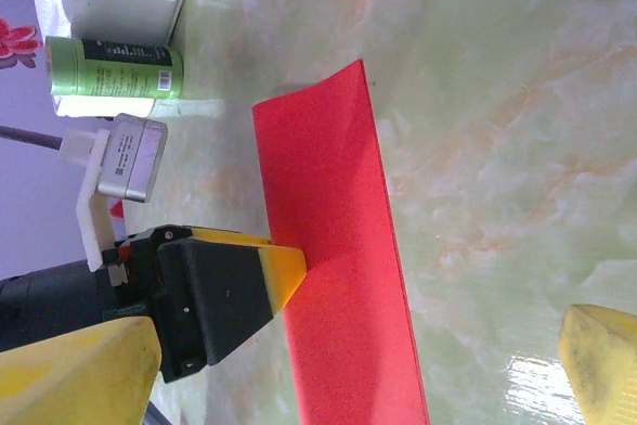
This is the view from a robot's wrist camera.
Depth of the red paper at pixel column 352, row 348 from the viewer?
Answer: 23.3 centimeters.
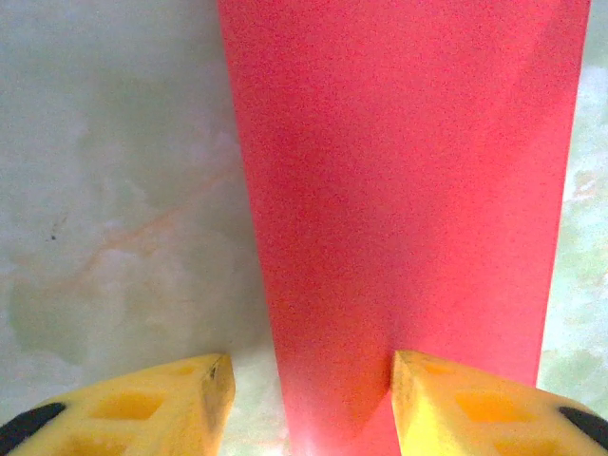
Depth of the red sheet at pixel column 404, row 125 from the viewer?
Answer: 8.5 centimeters.
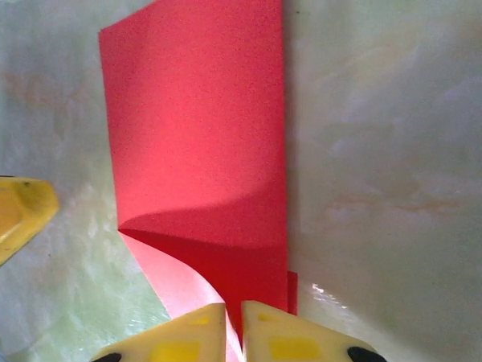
Depth of the slim bright red paper plane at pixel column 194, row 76 from the viewer?
Answer: 11.7 centimeters.
